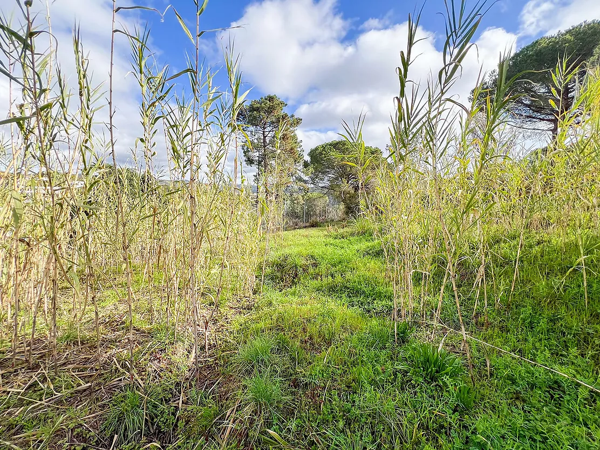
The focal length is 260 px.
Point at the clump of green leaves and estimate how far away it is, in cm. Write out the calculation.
Pixel: (125, 416)
Endpoints: (120, 442), (132, 388)
Apparent size = √((132 - 120)² + (442 - 388)²) = 55 px
True size ≈ 32.0 cm
Depth = focal length · true size / apparent size = 260 · 32.0 / 55 = 151.3 cm
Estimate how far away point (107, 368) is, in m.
1.763
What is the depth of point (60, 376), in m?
1.661
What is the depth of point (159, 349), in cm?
197.7
